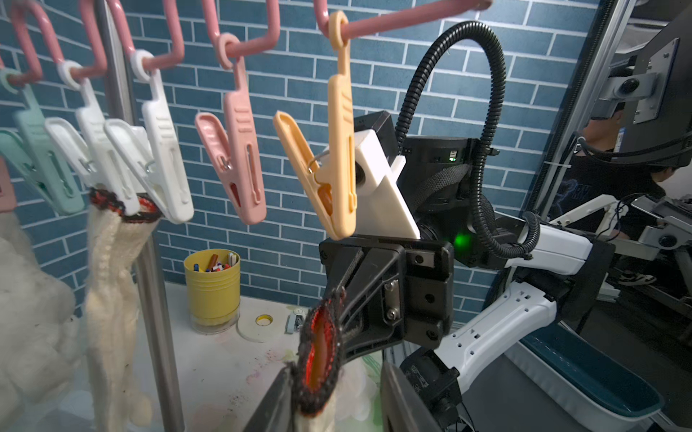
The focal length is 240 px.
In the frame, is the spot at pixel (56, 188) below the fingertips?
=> no
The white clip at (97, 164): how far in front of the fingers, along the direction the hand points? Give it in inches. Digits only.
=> 3.6
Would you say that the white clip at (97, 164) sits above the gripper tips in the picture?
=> yes
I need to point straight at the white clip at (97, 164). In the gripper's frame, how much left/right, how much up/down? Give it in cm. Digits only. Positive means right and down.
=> -15.0, -5.5
